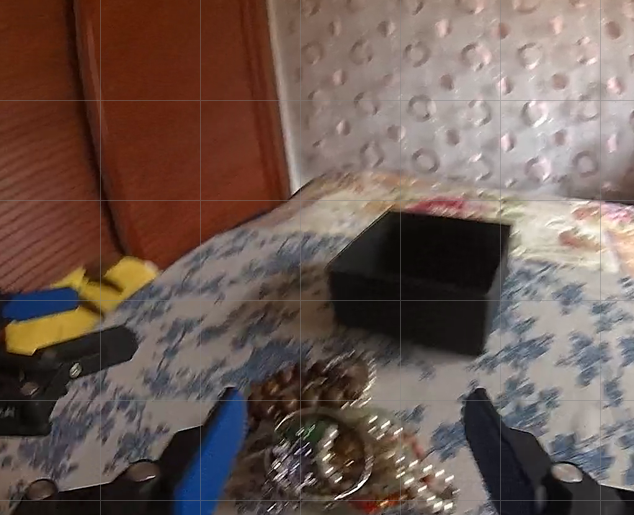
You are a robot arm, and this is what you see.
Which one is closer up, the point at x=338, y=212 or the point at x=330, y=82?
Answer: point at x=338, y=212
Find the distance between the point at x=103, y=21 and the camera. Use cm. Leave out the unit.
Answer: 74
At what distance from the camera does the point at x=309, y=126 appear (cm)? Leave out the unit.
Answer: 238
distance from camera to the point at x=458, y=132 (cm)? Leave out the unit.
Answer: 198
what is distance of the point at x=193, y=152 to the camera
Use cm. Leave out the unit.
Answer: 114
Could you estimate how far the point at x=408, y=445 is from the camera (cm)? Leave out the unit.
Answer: 18
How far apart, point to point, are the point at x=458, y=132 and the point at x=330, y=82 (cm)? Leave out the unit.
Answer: 83
